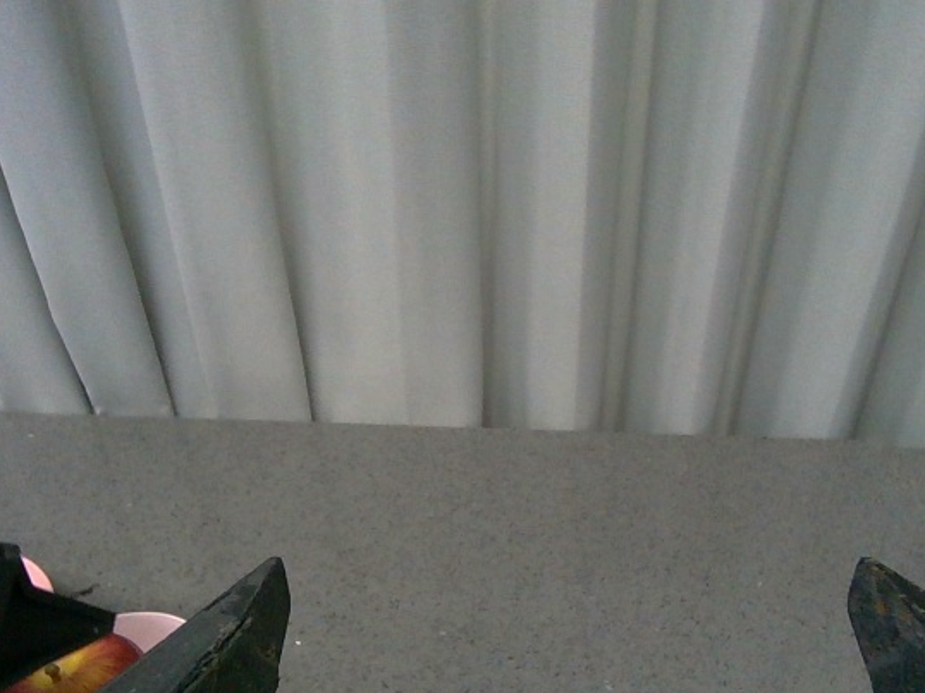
How much farther forward along the gripper's pointing direction is the bowl at <145, 626> than the fingertips?
Answer:
About 22.2 centimeters.
What's the left-right and up-down distance between where the gripper is pointing and the bowl at <145, 626>?
Answer:
Left: 22.6 centimeters, down: 24.9 centimeters.
